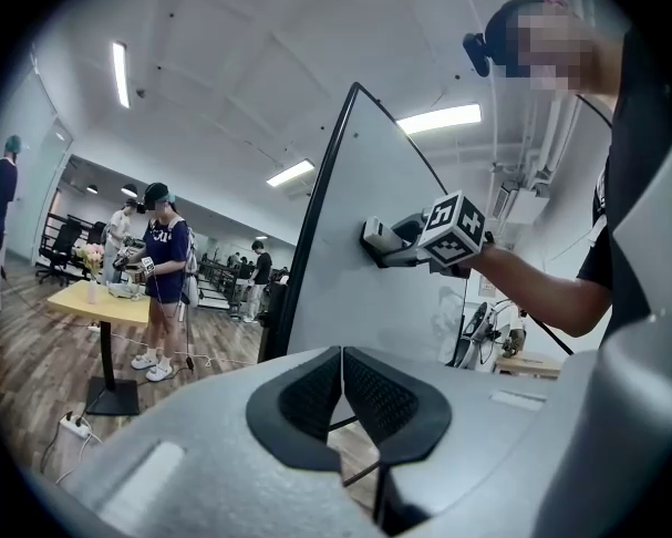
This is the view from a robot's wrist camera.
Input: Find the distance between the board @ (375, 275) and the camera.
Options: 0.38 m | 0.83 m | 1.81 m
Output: 0.38 m
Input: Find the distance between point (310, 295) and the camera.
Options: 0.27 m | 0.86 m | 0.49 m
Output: 0.27 m
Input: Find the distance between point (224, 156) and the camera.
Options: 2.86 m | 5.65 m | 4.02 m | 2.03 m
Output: 2.86 m
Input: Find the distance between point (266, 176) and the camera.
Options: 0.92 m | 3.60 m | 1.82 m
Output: 3.60 m
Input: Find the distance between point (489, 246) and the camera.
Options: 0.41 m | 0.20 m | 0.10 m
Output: 0.20 m
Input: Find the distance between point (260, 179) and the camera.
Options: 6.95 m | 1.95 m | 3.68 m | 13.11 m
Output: 3.68 m
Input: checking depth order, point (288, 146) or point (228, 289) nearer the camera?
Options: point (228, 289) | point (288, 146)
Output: point (288, 146)
